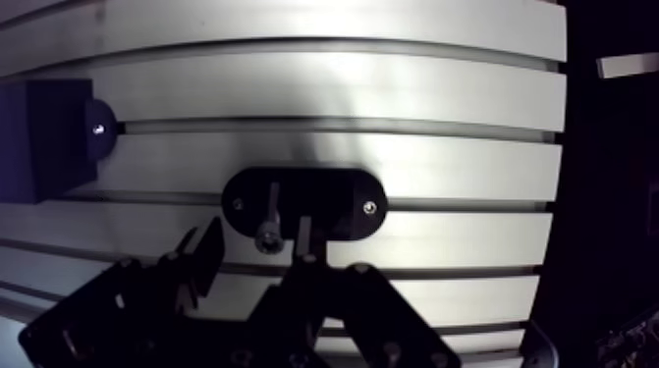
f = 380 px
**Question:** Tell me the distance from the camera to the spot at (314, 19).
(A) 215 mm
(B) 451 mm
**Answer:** A

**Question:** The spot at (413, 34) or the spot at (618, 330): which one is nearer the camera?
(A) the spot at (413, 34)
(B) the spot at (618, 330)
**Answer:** A

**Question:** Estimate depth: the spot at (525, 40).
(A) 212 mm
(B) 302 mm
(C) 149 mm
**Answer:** A

